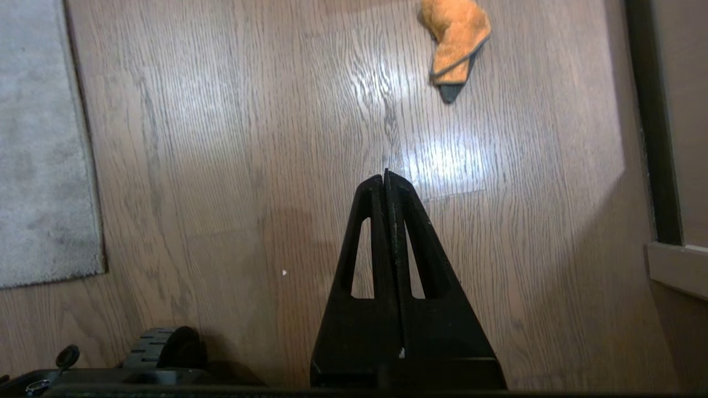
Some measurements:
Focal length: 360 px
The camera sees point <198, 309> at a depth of 0.599 metres.
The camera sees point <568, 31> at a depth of 0.566 metres.
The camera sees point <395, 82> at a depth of 0.574 metres.
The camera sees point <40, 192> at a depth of 0.597 metres.
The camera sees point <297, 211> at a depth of 0.586 metres.
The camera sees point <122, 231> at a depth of 0.604 metres.
